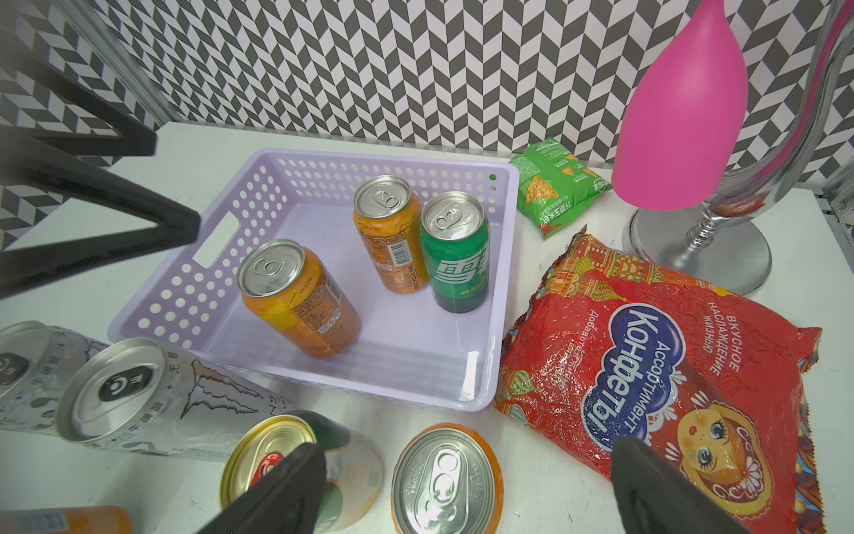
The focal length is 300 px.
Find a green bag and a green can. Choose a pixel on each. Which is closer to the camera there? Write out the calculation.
Green bag: pixel (558, 186), depth: about 39.5 cm
Green can: pixel (455, 225), depth: about 25.3 cm
Depths: 25.3 < 39.5
Closer: green can
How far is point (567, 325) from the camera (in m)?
0.279
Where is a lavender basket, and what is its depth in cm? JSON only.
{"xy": [425, 354], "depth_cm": 31.3}
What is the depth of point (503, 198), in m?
0.366
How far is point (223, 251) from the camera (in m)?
0.366
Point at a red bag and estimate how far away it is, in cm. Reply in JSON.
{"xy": [636, 351], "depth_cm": 25.8}
